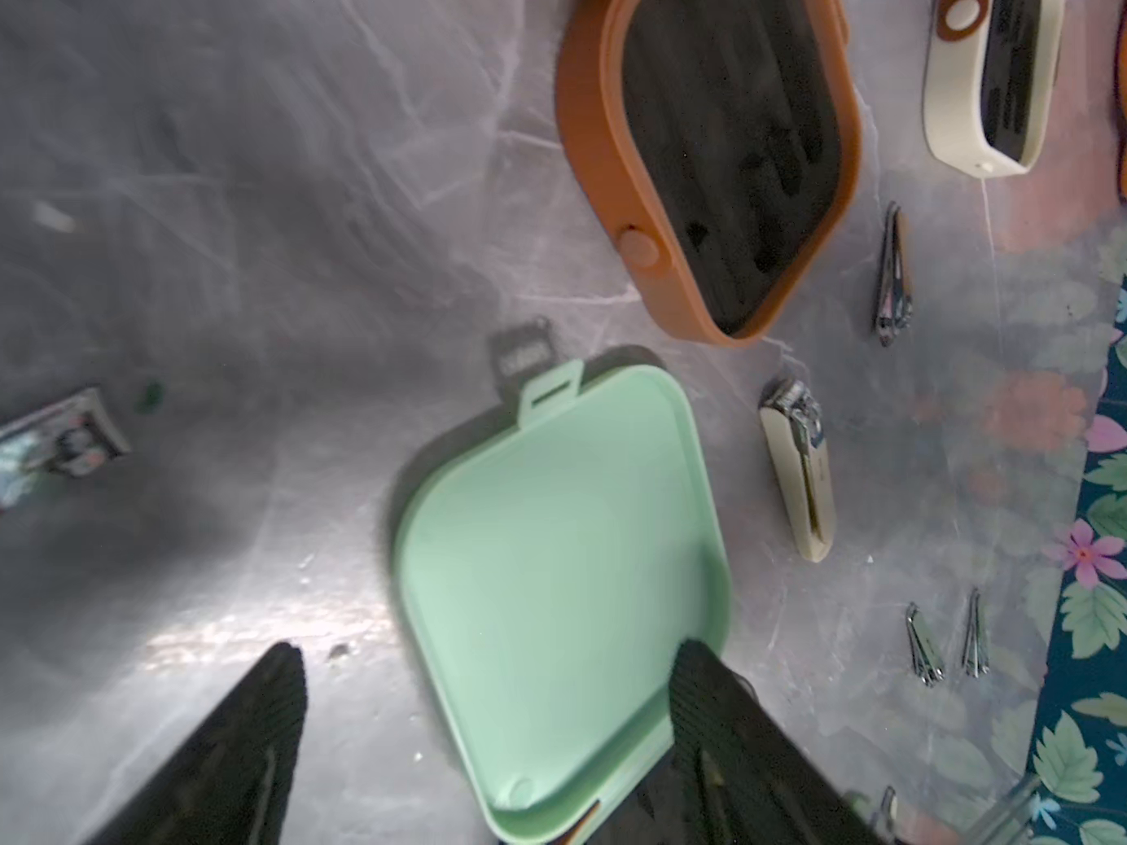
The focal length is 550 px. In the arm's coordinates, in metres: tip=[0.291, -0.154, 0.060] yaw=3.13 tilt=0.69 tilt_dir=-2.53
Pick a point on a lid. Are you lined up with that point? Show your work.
Lid: pixel (555, 561)
Spot straight below the gripper: (394, 567)
Error right in the picture ≈ 0.052 m
Error up in the picture ≈ -0.012 m
Picture right, in the arm's axes = (cos(yaw), sin(yaw)) = (cos(3.13), sin(3.13)) = (-1.000, 0.012)
Picture up, in the arm's axes = (-sin(yaw), cos(yaw)) = (-0.012, -1.000)
Move = error right × picture right + error up × picture up = 0.052 × (-1.000, 0.012) + (-0.012) × (-0.012, -1.000) = (-0.052, 0.013) m
New position = tip + move = (0.291, -0.154) + (-0.052, 0.013) = (0.239, -0.141) m
Distance to move = √((-0.052)² + 0.013²) = 0.054 m
Lined up (within 0.02 m)? 0.054 ≥ 0.02, so no
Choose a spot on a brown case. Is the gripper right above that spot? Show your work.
Brown case: pixel (603, 162)
Spot straight below the gripper: (394, 567)
Error right in the picture ≈ 0.053 m
Error up in the picture ≈ 0.094 m
Picture right, in the arm's axes = (cos(yaw), sin(yaw)) = (cos(3.13), sin(3.13)) = (-1.000, 0.012)
Picture up, in the arm's axes = (-sin(yaw), cos(yaw)) = (-0.012, -1.000)
Move = error right × picture right + error up × picture up = 0.053 × (-1.000, 0.012) + 0.094 × (-0.012, -1.000) = (-0.054, -0.093) m
New position = tip + move = (0.291, -0.154) + (-0.054, -0.093) = (0.237, -0.247) m
Distance to move = √((-0.054)² + (-0.093)²) = 0.108 m
Lined up (within 0.02 m)? 0.108 ≥ 0.02, so no
